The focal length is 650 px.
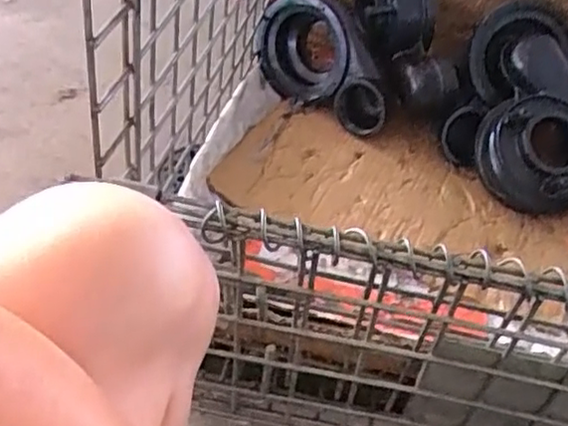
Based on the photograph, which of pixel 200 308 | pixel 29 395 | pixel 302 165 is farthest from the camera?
pixel 302 165

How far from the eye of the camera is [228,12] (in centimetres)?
68.5

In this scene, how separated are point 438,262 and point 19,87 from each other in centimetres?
100.8

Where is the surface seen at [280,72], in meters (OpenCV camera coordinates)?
(-0.006, -0.205, 0.949)

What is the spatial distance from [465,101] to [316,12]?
23.1 cm

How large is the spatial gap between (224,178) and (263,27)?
0.753 feet

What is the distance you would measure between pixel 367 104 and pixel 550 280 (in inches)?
17.71

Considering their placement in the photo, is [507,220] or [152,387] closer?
[152,387]

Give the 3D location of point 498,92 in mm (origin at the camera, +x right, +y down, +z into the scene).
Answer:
(259, -146, 781)

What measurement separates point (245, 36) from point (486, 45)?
29.7 cm

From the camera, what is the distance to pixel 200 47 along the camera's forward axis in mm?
607

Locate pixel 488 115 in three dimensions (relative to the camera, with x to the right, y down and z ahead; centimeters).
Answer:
(24.6, -11.6, 77.8)

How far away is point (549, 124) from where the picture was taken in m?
0.73

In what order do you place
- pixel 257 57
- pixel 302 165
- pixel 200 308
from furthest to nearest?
1. pixel 257 57
2. pixel 302 165
3. pixel 200 308

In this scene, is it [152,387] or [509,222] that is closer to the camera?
[152,387]

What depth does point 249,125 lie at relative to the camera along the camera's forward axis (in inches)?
33.27

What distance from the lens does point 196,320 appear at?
345 millimetres

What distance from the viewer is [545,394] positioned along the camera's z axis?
0.49 meters

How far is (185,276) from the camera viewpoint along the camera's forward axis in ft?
1.07

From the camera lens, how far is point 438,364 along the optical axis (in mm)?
491

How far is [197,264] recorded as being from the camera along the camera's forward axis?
349 mm

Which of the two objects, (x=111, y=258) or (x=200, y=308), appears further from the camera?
(x=200, y=308)

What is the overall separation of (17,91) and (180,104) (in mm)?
718
